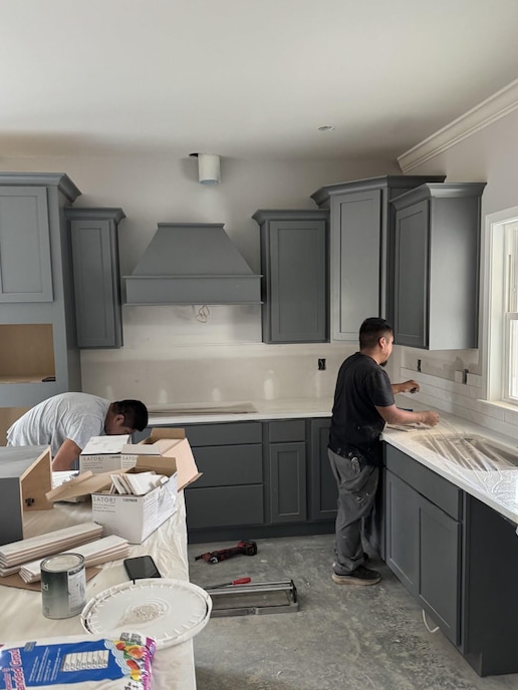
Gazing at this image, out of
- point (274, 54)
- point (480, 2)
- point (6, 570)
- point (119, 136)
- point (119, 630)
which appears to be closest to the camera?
point (119, 630)

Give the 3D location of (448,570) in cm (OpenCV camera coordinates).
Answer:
(85, 101, 248)

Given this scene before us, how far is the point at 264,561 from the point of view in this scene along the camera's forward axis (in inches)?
141

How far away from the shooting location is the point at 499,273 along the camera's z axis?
3245 mm

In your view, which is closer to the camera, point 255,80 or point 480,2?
point 480,2

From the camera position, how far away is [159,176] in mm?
4255

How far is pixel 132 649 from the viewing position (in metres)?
1.05

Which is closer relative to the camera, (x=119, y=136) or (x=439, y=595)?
(x=439, y=595)

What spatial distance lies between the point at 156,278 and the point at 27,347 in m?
1.15

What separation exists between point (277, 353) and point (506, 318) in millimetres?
1795

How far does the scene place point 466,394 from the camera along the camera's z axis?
351 cm

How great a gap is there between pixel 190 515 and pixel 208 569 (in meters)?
0.46

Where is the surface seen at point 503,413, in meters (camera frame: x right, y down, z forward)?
(1.36, 0.38, 3.11)

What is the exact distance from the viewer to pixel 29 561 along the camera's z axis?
61.1 inches

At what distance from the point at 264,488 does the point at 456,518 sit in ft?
5.63

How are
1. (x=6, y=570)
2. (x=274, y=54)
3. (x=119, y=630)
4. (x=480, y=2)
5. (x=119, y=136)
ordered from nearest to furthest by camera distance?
(x=119, y=630) < (x=6, y=570) < (x=480, y=2) < (x=274, y=54) < (x=119, y=136)

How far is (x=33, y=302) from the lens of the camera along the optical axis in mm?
3691

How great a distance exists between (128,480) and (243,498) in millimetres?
2192

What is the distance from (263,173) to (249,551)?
2810mm

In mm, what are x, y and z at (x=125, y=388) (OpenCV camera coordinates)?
(-1030, 340, 4297)

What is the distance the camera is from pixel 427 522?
8.90ft

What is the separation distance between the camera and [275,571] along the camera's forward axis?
3.43 m

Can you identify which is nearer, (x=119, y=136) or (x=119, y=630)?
(x=119, y=630)
